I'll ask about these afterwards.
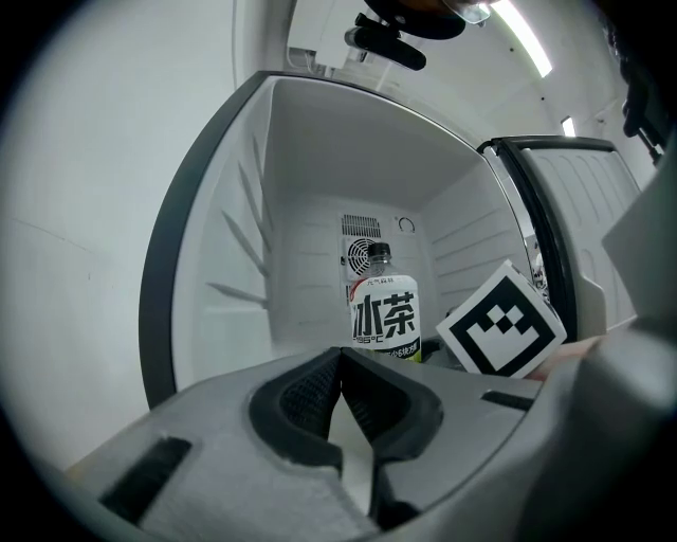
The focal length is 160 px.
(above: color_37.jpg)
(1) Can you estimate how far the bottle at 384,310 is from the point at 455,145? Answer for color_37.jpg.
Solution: roughly 11.7 inches
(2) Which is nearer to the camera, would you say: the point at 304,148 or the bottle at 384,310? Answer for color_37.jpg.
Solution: the bottle at 384,310
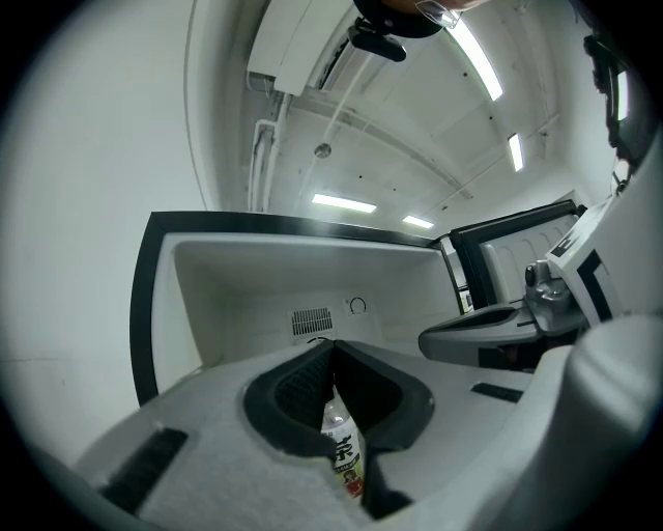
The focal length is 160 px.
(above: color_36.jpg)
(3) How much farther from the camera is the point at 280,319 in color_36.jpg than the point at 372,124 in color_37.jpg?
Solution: 4.7 inches
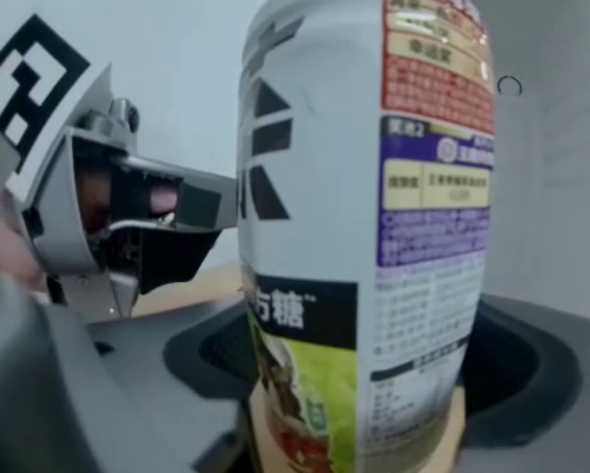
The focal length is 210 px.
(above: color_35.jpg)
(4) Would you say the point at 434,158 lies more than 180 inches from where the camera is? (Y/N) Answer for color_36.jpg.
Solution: N
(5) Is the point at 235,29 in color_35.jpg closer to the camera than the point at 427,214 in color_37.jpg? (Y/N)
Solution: N
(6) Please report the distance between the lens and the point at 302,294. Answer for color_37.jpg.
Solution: roughly 10.7 inches
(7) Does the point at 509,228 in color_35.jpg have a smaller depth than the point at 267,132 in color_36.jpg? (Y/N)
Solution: Y
